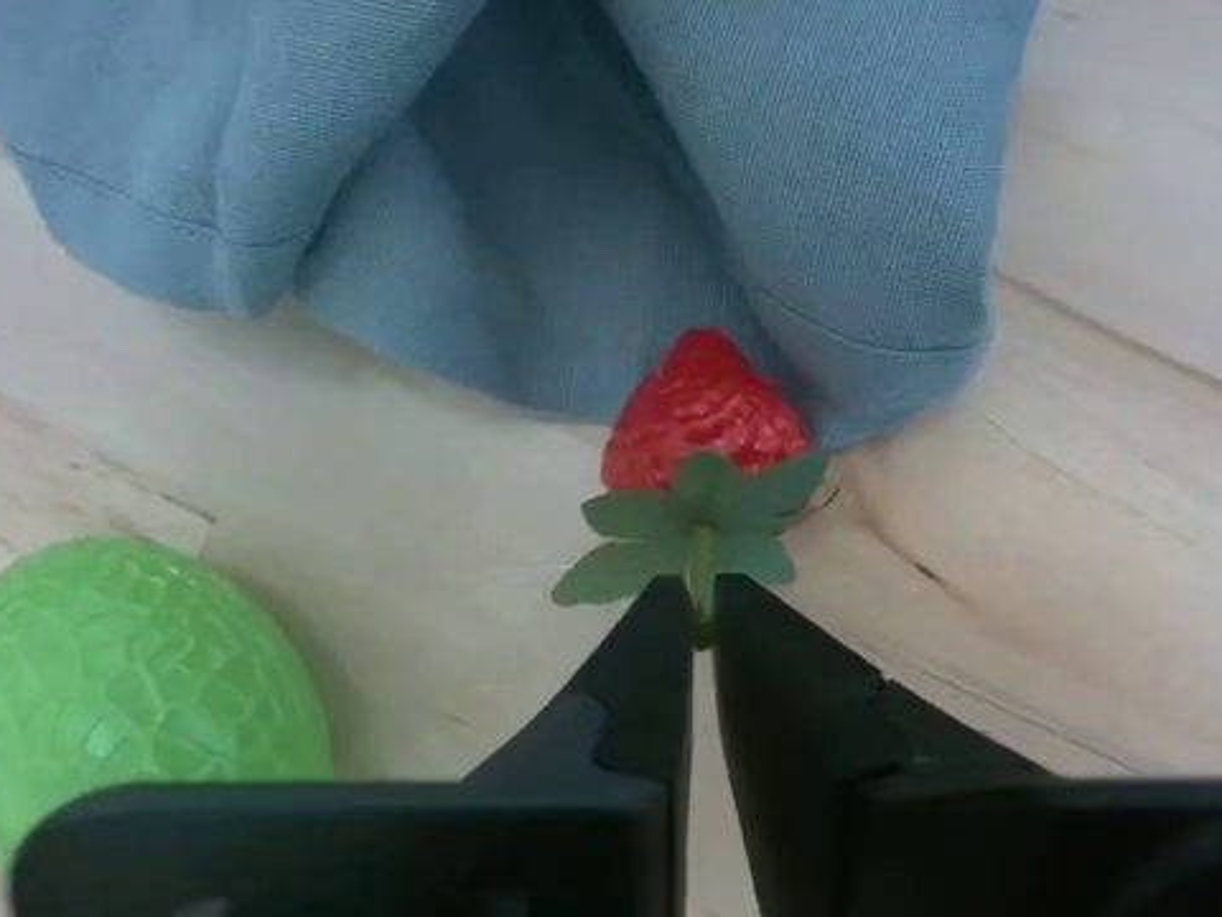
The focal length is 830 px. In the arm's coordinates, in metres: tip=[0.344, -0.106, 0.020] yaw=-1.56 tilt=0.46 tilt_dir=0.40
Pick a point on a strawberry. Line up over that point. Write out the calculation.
Strawberry: pixel (693, 419)
Going straight down, the gripper lands at: (719, 585)
Error right in the image ≈ -0.001 m
Error up in the image ≈ 0.025 m
Image right, in the arm's axes = (cos(yaw), sin(yaw)) = (cos(-1.56), sin(-1.56)) = (0.011, -1.000)
Image up, in the arm's axes = (-sin(yaw), cos(yaw)) = (1.000, 0.011)
Move = error right × image right + error up × image up = -0.001 × (0.011, -1.000) + 0.025 × (1.000, 0.011) = (0.025, 0.001) m
Goal = tip + move = (0.344, -0.106) + (0.025, 0.001) = (0.369, -0.105) m
Distance to move = √(0.025² + 0.001²) = 0.025 m
Lined up already (within 0.02 m)? 0.025 ≥ 0.02, so no
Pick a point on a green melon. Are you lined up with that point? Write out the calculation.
Green melon: pixel (126, 689)
Going straight down, the gripper lands at: (719, 585)
Error right in the image ≈ -0.078 m
Error up in the image ≈ -0.012 m
Image right, in the arm's axes = (cos(yaw), sin(yaw)) = (cos(-1.56), sin(-1.56)) = (0.011, -1.000)
Image up, in the arm's axes = (-sin(yaw), cos(yaw)) = (1.000, 0.011)
Move = error right × image right + error up × image up = -0.078 × (0.011, -1.000) + (-0.012) × (1.000, 0.011) = (-0.013, 0.078) m
Goal = tip + move = (0.344, -0.106) + (-0.013, 0.078) = (0.331, -0.028) m
Distance to move = √((-0.013)² + 0.078²) = 0.079 m
Lined up (within 0.02 m)? 0.079 ≥ 0.02, so no
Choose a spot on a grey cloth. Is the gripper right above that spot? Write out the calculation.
Grey cloth: pixel (566, 177)
Going straight down, the gripper lands at: (719, 585)
Error right in the image ≈ -0.025 m
Error up in the image ≈ 0.071 m
Image right, in the arm's axes = (cos(yaw), sin(yaw)) = (cos(-1.56), sin(-1.56)) = (0.011, -1.000)
Image up, in the arm's axes = (-sin(yaw), cos(yaw)) = (1.000, 0.011)
Move = error right × image right + error up × image up = -0.025 × (0.011, -1.000) + 0.071 × (1.000, 0.011) = (0.071, 0.026) m
Goal = tip + move = (0.344, -0.106) + (0.071, 0.026) = (0.415, -0.080) m
Distance to move = √(0.071² + 0.026²) = 0.076 m
Lined up (within 0.02 m)? 0.076 ≥ 0.02, so no
